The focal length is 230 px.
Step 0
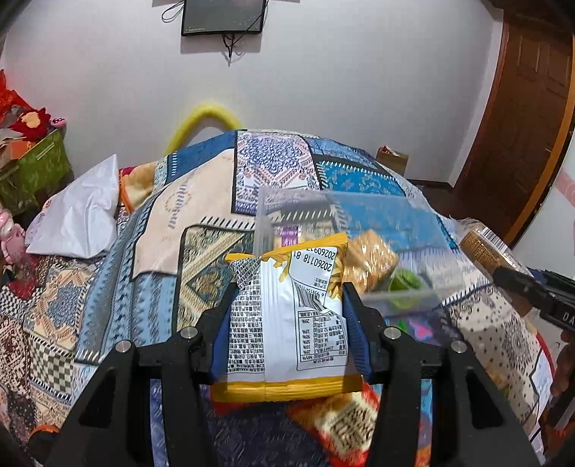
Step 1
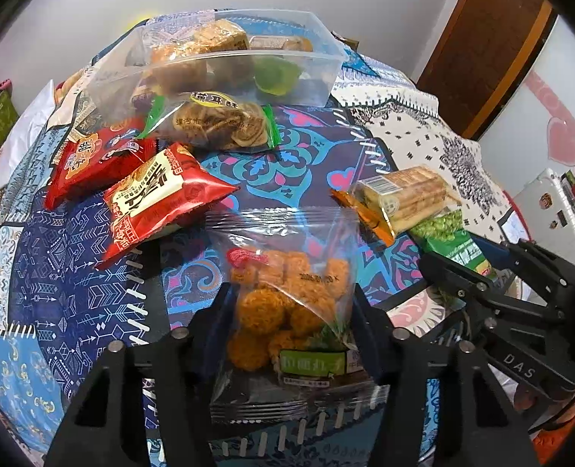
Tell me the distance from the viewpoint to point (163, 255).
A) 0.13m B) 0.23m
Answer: A
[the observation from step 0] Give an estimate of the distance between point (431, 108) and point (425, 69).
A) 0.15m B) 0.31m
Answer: B
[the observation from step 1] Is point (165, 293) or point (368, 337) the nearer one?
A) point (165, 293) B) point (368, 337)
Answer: B
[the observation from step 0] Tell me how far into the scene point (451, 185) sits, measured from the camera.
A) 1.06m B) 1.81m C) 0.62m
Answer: B
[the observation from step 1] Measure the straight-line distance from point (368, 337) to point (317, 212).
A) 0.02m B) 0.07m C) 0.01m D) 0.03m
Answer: B
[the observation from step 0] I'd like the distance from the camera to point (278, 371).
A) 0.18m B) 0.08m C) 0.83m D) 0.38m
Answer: B
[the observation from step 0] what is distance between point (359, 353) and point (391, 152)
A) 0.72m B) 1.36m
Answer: B
